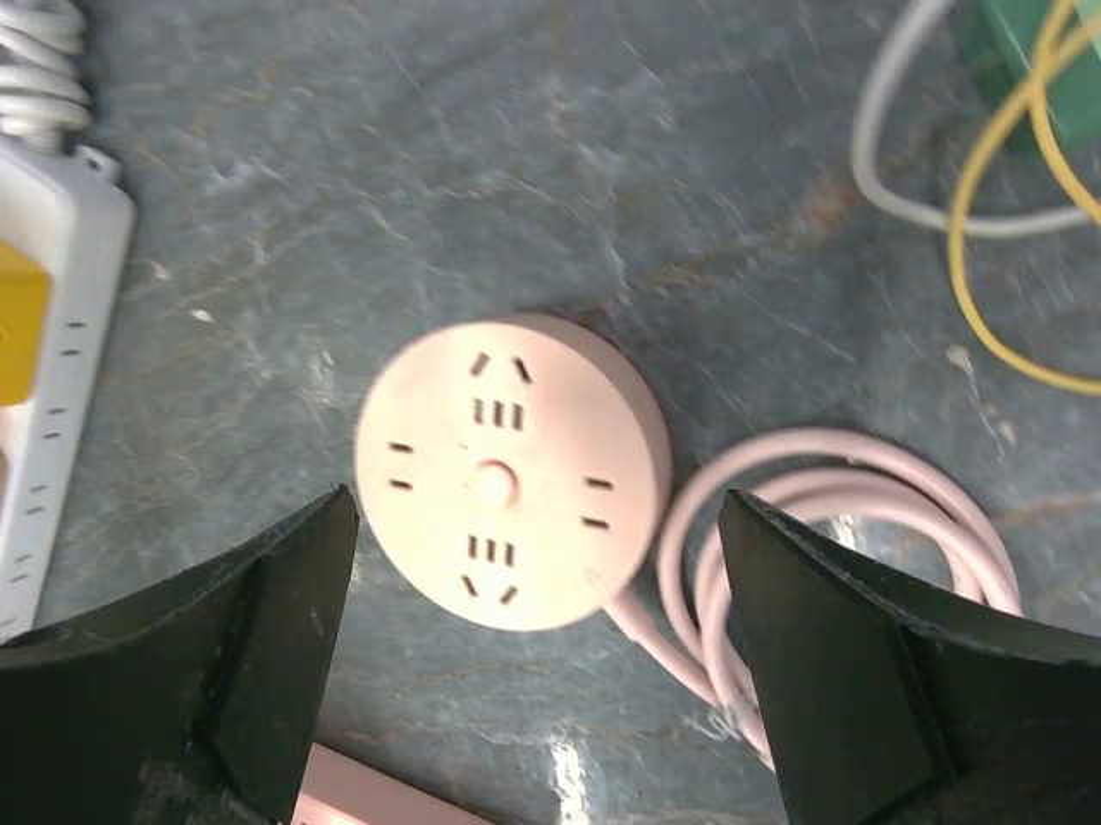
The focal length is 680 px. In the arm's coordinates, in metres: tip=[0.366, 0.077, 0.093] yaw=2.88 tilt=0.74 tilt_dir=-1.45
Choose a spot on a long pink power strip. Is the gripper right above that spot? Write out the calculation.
Long pink power strip: at (346, 791)
Where the gripper would land: (596, 454)
Offset right in the picture ≈ -0.109 m
Offset up in the picture ≈ -0.156 m
Picture right, in the arm's axes = (cos(yaw), sin(yaw)) = (cos(2.88), sin(2.88)) = (-0.966, 0.259)
Picture up, in the arm's axes = (-sin(yaw), cos(yaw)) = (-0.259, -0.966)
Move = offset right × picture right + offset up × picture up = -0.109 × (-0.966, 0.259) + (-0.156) × (-0.259, -0.966) = (0.146, 0.122) m
Goal = tip + move = (0.366, 0.077) + (0.146, 0.122) = (0.512, 0.199) m
Distance to move = √(0.146² + 0.122²) = 0.190 m
Lined up (within 0.02 m)? 0.190 ≥ 0.02, so no
